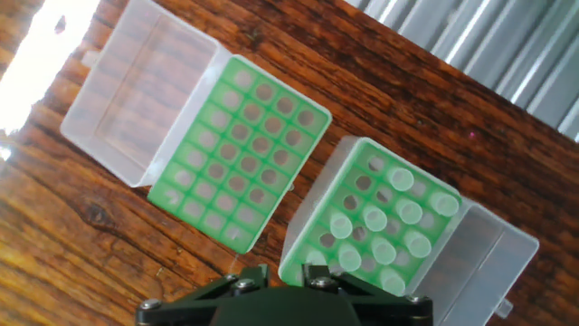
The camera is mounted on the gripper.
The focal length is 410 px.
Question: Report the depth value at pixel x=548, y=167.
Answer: The estimated depth of pixel x=548, y=167 from the camera is 0.428 m.

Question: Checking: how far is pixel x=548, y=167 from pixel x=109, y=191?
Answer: The distance of pixel x=548, y=167 from pixel x=109, y=191 is about 0.464 m.

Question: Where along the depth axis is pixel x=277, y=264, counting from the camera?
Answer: Pixel x=277, y=264 has a depth from the camera of 0.447 m.

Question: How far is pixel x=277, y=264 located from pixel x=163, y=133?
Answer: The distance separating pixel x=277, y=264 and pixel x=163, y=133 is roughly 0.185 m.

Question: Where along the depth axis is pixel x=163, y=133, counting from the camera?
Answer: In this image, the depth of pixel x=163, y=133 is roughly 0.425 m.

